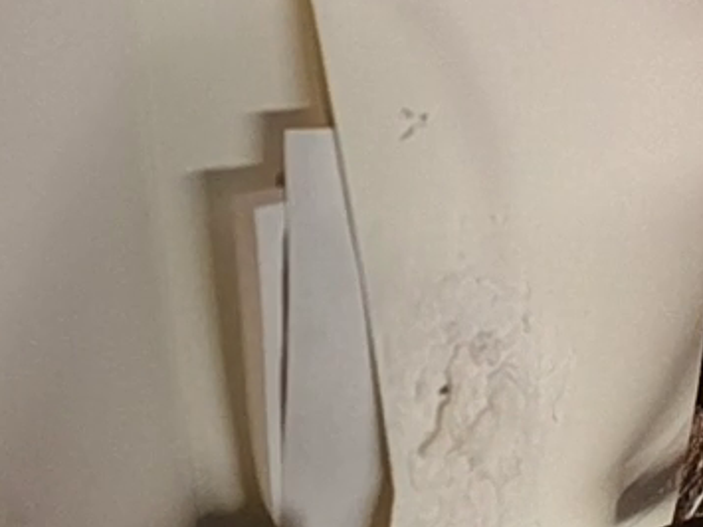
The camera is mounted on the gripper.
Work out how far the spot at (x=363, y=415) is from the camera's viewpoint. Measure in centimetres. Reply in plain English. The spot at (x=363, y=415) is at a depth of 9.6 centimetres.
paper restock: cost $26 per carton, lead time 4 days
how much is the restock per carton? $26
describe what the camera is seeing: A close-up of pale cream surfaces with narrow white pieces showing in the gap between them, and a wrinkled, rough patch on the right-hand surface.
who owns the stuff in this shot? can't tell from the photo
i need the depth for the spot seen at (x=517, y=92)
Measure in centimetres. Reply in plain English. Seen from the camera, the spot seen at (x=517, y=92) lies at a depth of 10.7 centimetres.
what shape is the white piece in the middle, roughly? long, narrow strip, wider lower down
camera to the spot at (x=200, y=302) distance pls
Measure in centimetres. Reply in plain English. The camera depth at the spot at (x=200, y=302) is 7.9 centimetres.
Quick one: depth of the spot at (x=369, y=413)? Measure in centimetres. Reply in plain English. From where the picture was taken, the spot at (x=369, y=413) is about 9.7 centimetres away.
